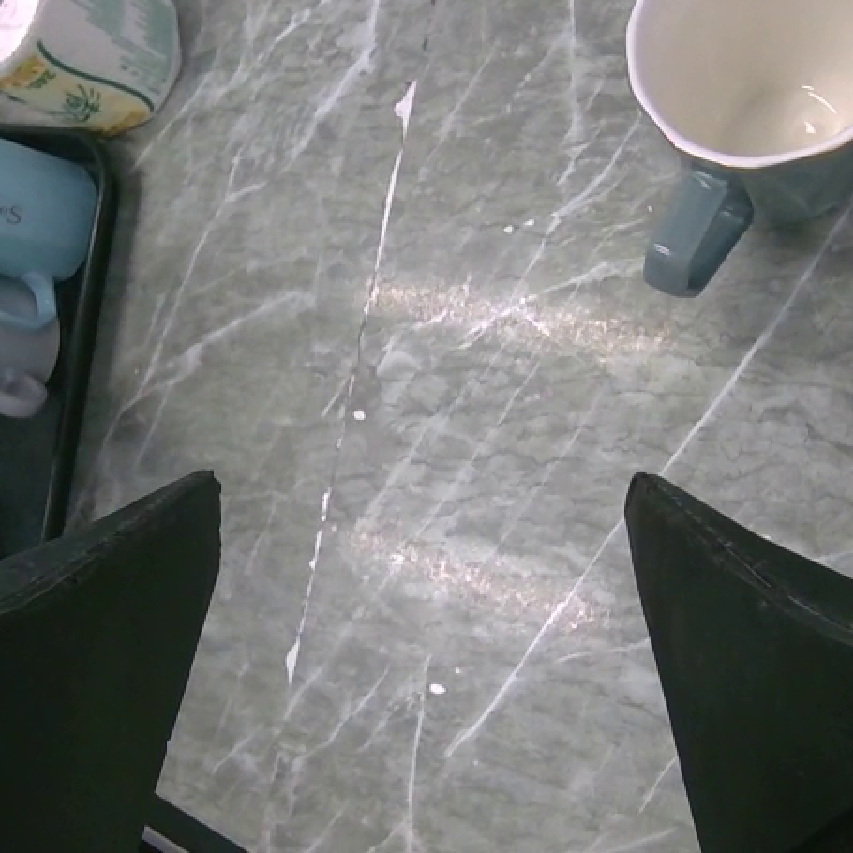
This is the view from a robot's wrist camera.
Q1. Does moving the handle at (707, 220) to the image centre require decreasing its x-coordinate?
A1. Yes

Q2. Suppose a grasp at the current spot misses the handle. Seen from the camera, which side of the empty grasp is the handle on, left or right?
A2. Right

